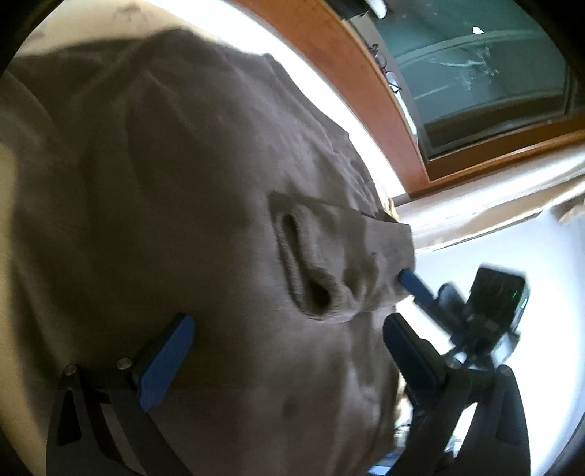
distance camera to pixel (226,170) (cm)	15.8
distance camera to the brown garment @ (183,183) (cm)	12.6
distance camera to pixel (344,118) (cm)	47.3
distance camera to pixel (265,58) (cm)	21.5
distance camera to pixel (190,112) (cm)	13.8
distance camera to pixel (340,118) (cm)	47.6
